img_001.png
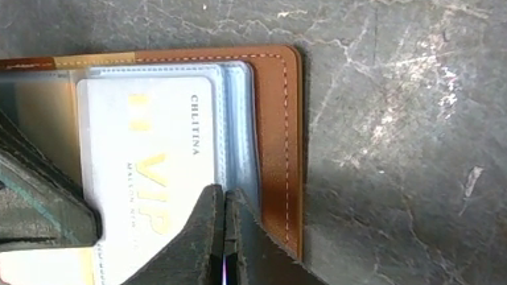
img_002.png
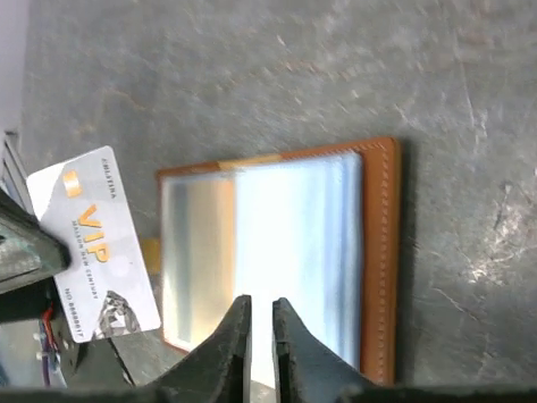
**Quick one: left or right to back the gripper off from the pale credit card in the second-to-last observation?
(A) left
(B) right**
(B)

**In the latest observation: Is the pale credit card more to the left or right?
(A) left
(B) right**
(A)

